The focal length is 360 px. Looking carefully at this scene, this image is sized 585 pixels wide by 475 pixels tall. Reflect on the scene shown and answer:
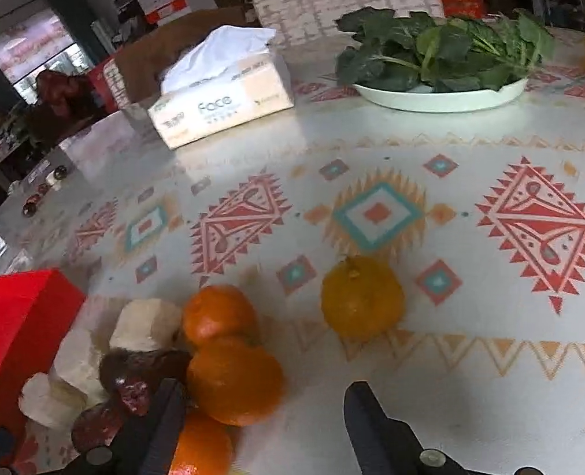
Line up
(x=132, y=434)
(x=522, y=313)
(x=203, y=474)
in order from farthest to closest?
(x=522, y=313) > (x=203, y=474) > (x=132, y=434)

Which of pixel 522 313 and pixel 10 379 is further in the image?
pixel 10 379

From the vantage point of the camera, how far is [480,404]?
0.347 ft

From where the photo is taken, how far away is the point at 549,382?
100mm

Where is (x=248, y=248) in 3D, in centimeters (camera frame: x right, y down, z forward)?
(-2.6, 0.6, 20.8)

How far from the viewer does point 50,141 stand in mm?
2900

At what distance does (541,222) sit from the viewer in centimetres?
15.1

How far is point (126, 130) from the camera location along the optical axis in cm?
55.1

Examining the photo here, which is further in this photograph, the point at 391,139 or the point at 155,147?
the point at 155,147

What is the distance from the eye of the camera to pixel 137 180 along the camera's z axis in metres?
0.358

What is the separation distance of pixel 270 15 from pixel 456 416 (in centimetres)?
85.3

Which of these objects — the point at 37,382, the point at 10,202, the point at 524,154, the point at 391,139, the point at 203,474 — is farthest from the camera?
the point at 10,202

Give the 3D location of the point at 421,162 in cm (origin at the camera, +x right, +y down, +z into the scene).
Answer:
(8.2, -5.0, 21.4)

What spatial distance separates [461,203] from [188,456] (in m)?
0.176

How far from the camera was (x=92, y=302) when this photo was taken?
0.230 m

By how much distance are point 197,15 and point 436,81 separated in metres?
0.761

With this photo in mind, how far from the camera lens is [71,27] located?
15.331 feet

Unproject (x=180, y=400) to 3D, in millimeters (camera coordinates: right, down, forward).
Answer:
(-35, 51, 99)

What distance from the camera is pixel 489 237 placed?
0.156 meters

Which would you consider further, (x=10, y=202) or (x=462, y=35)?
(x=10, y=202)

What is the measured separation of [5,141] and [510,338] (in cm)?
429.4

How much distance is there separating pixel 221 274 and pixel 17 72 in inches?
250.17

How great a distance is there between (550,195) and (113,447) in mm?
225
